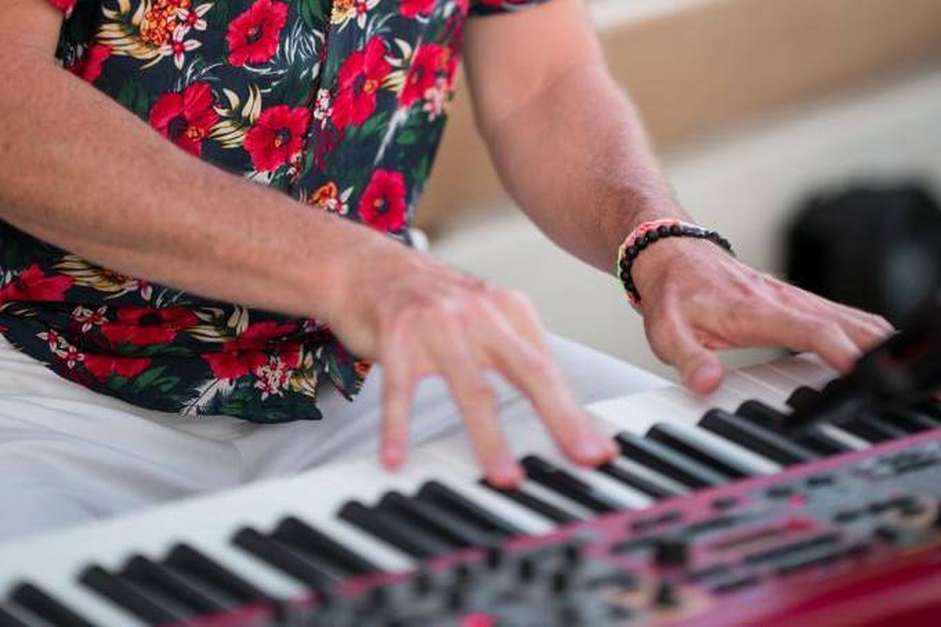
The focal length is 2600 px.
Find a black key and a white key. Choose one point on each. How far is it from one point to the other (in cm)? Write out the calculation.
Black key: pixel (755, 438), depth ≈ 181.5 cm
White key: pixel (525, 485), depth ≈ 174.4 cm
Gap across the image ≈ 16.4 cm
Depth gap = 181.5 - 174.4 = 7.1 cm
Straight-line distance = sqrt(gap across the image^2 + depth gap^2) = sqrt(16.4^2 + 7.1^2) = 17.9 cm
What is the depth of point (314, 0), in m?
2.19
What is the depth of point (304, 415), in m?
2.23
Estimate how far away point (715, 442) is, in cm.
181.6
